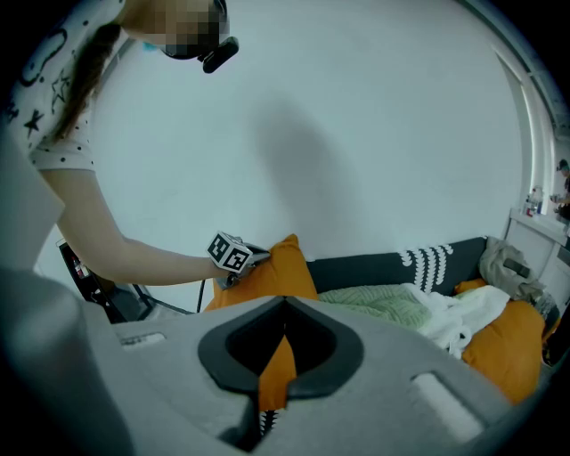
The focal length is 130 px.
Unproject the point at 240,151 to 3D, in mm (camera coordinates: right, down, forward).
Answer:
(-172, -275, 433)

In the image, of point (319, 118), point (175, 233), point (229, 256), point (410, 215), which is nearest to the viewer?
point (229, 256)

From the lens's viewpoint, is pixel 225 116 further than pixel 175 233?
No

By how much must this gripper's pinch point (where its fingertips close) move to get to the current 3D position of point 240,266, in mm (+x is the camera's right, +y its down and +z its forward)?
(-108, 41, 201)

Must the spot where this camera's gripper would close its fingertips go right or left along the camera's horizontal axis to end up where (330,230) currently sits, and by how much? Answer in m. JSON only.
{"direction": "right", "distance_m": 0.166}

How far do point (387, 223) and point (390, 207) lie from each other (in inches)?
2.41

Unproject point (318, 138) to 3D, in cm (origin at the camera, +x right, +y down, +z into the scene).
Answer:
(10.0, -29.1, 38.5)

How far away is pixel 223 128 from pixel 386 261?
0.798m

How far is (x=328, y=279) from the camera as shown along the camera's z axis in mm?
469

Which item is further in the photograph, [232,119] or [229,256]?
[232,119]

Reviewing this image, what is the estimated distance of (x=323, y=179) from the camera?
42.8 centimetres

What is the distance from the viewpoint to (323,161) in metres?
0.408

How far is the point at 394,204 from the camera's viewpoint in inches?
16.19

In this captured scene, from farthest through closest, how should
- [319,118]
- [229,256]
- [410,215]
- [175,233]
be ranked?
[175,233] → [410,215] → [319,118] → [229,256]

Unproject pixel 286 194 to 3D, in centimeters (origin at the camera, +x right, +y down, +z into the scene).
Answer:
(-0.5, -11.7, 46.4)

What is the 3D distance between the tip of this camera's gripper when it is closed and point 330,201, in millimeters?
403

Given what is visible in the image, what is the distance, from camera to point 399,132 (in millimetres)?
323

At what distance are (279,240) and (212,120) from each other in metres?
0.547

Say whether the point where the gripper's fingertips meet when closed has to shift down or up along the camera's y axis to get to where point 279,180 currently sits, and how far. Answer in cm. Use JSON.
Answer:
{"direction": "up", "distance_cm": 21.8}

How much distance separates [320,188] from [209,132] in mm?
480

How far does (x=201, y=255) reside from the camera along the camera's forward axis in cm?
61.7

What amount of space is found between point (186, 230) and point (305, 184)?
60.9cm

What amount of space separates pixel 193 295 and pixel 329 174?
1.054 meters

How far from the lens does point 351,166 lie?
1.310ft

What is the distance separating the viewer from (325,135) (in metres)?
0.378

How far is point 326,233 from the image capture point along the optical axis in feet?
1.606

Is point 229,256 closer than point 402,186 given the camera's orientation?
Yes
